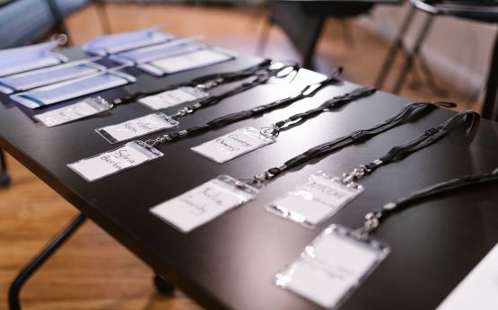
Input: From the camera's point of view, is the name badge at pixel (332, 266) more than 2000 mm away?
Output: no
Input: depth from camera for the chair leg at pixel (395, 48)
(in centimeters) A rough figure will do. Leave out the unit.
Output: 235
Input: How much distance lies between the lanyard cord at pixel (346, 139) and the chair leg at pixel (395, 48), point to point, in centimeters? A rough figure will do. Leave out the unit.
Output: 138
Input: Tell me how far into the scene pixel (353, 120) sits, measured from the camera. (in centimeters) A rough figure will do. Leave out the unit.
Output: 112
